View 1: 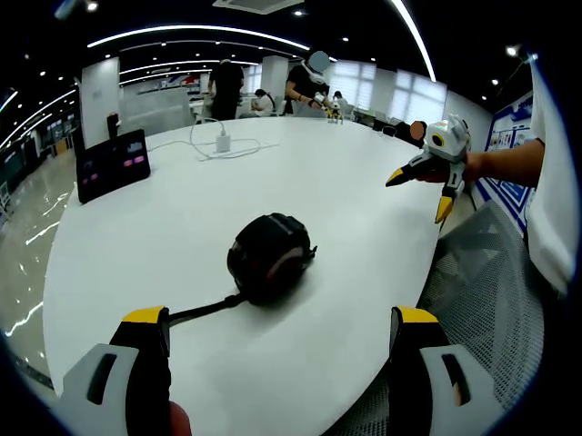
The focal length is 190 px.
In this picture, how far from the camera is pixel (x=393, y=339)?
0.07 meters

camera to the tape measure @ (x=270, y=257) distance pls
0.16 meters

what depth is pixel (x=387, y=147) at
1.01 meters

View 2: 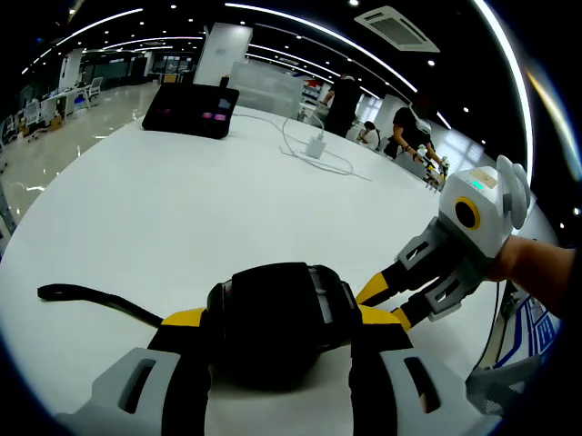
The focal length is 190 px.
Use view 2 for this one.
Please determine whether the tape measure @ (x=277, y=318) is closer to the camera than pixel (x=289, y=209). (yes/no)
Yes

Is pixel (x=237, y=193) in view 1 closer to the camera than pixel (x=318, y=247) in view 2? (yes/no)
No

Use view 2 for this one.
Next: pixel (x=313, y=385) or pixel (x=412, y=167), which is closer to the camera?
Pixel (x=313, y=385)

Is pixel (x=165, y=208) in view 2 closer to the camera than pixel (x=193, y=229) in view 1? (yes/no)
Yes

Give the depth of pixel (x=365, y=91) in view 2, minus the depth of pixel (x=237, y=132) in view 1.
4.27 meters

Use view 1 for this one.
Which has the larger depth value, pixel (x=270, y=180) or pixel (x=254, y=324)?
Pixel (x=270, y=180)

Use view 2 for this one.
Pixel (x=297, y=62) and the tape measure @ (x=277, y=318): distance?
6.88 meters

